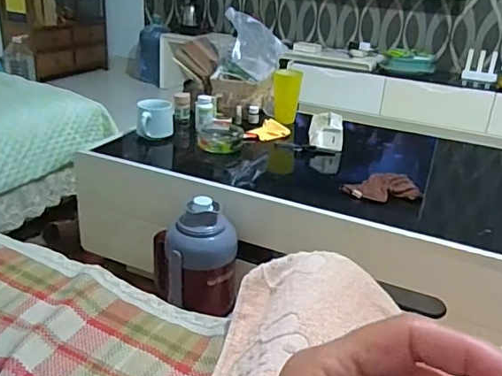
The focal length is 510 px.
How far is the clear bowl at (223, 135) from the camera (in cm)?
141.9
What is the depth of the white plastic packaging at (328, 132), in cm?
143.9
